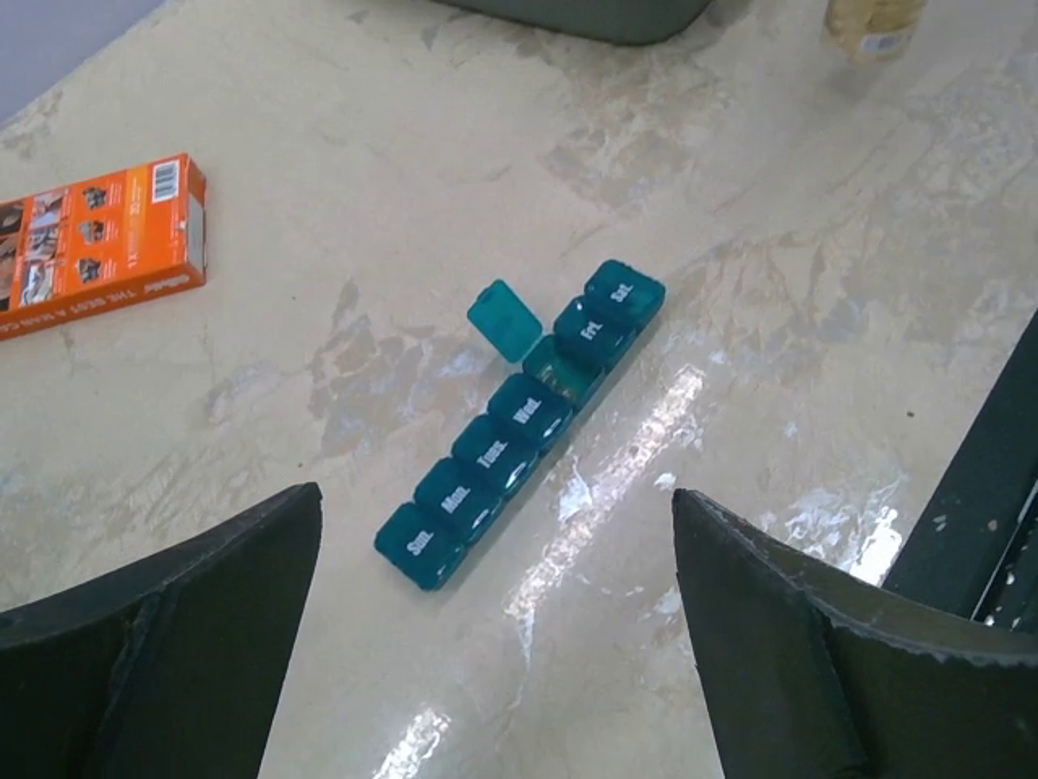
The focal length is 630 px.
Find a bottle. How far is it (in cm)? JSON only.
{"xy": [873, 31], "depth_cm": 35.5}
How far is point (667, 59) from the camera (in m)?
0.449
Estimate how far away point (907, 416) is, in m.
0.322
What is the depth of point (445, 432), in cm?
34.8
